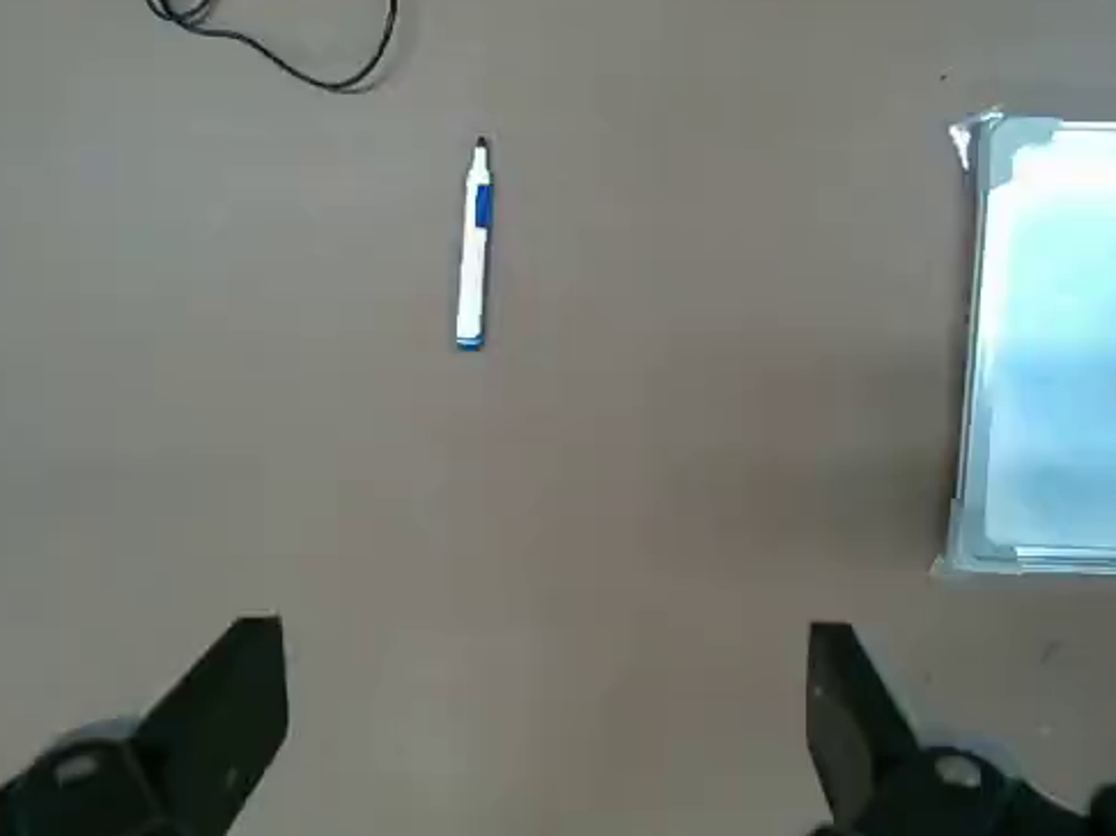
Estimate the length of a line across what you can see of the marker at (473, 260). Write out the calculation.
Real size ≈ 13.6 cm
Edges: (468, 350), (481, 139)
Size in the image = √((481 − 468)² + (350 − 139)²) = 211 px
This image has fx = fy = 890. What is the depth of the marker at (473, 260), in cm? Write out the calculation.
Depth = focal length × real size / size in the image = 890 × 13.6 / 211 = 57.4 cm
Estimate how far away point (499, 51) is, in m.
0.57
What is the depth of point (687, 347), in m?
0.59
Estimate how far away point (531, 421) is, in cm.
59.1
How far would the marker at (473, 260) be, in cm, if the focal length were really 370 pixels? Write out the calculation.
Depth = focal length × real size / size in the image = 370 × 13.6 / 211 = 23.8 cm
